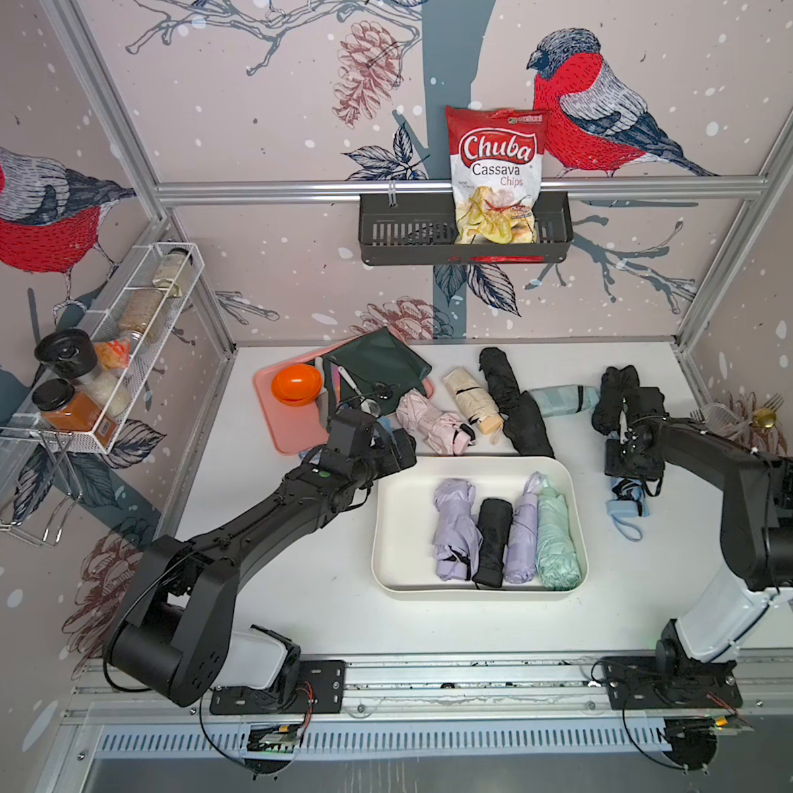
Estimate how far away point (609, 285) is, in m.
1.186
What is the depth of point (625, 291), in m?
1.192
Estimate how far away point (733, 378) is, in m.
1.116
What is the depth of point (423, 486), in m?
0.956
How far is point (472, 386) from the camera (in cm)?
109.2
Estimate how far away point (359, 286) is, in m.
1.167
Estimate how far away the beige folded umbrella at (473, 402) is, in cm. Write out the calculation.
True size ≈ 18.3 cm
Edge pixels: (448, 371), (498, 432)
Apparent size = √((498 − 448)² + (432 − 371)²) = 79 px
Focal length ≈ 480 px
Depth = focal length × true size / apparent size = 480 × 18.3 / 79 = 111.2 cm
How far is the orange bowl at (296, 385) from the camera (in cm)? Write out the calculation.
True size ≈ 10.8 cm
Edge pixels: (271, 385), (320, 385)
Apparent size = 320 − 271 = 49 px
Depth = focal length × true size / apparent size = 480 × 10.8 / 49 = 105.8 cm
